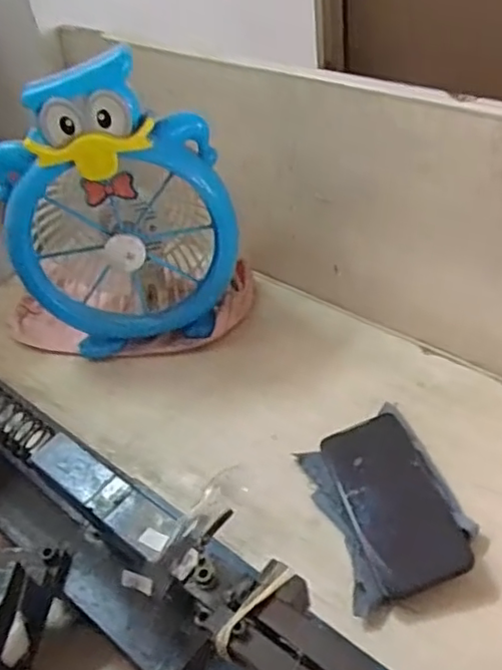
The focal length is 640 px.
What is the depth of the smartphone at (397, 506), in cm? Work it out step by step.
Edge pixels: (361, 422), (435, 585)
Actual size across the view ≈ 15.2 cm
Size in the image = √((435 − 361)² + (585 − 422)²) = 179 px
Depth = focal length × actual size ÷ size in the image = 640 × 15.2 ÷ 179 = 54.3 cm
